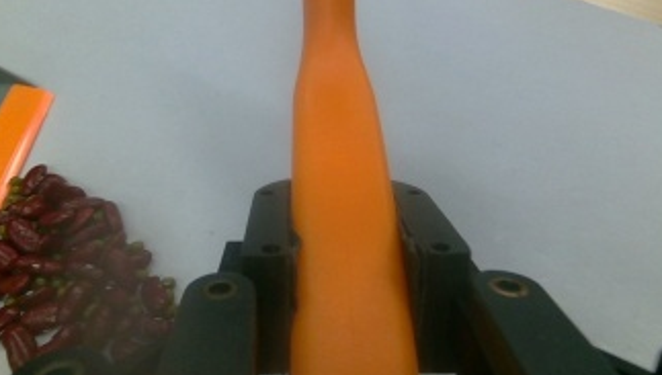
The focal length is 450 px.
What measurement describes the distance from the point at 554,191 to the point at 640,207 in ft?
0.115

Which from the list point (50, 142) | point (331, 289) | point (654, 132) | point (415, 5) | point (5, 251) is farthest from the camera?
point (415, 5)

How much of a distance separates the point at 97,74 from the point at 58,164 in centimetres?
5.7

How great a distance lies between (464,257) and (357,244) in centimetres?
2.0

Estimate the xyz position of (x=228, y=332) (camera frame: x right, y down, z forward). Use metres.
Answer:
(-0.014, 0.020, 0.060)

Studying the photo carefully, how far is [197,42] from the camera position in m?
0.229

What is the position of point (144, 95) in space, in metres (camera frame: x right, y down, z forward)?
(-0.087, -0.043, 0.201)

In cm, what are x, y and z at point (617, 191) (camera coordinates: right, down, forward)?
(12.0, 0.2, 19.6)

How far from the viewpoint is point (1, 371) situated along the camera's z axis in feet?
0.414

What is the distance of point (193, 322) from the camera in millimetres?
62

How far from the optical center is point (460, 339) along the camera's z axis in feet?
0.251

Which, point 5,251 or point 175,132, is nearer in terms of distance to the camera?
point 5,251

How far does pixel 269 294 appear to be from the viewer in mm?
77

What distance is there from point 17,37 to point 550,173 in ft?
0.874

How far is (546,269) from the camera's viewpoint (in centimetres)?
17.0

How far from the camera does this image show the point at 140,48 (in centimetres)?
22.2

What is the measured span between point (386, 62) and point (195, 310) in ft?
0.634

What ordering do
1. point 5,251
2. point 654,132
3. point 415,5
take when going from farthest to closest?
point 415,5 > point 654,132 > point 5,251

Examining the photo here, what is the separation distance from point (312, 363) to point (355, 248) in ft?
0.075

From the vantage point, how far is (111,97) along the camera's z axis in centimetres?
19.9

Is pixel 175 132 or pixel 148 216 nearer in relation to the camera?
pixel 148 216

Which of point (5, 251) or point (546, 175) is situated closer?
point (5, 251)

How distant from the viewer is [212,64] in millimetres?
219
